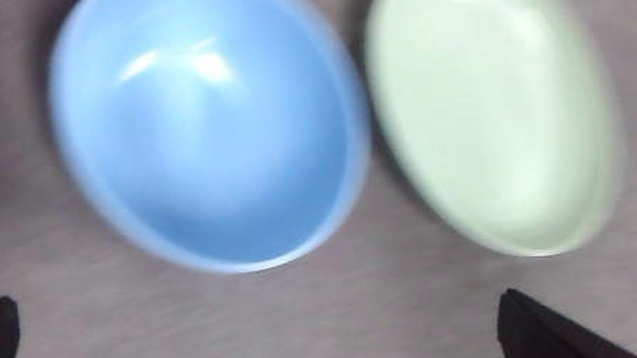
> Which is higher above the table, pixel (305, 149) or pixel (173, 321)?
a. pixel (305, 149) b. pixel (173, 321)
a. pixel (305, 149)
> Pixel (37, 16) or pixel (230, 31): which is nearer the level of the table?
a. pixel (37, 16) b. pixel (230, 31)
a. pixel (37, 16)
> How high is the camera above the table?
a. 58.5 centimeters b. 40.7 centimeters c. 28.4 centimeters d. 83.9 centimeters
c. 28.4 centimeters
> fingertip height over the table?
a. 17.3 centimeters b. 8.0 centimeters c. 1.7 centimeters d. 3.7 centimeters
a. 17.3 centimeters
